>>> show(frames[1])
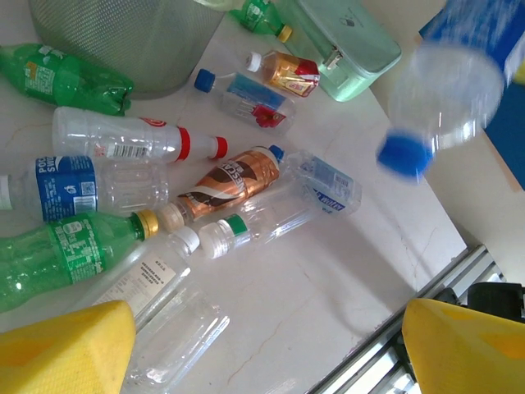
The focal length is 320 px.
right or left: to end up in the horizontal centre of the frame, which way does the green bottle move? right
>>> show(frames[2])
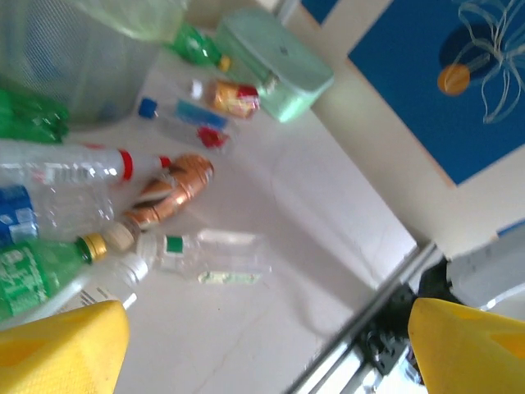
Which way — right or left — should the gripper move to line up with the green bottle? left
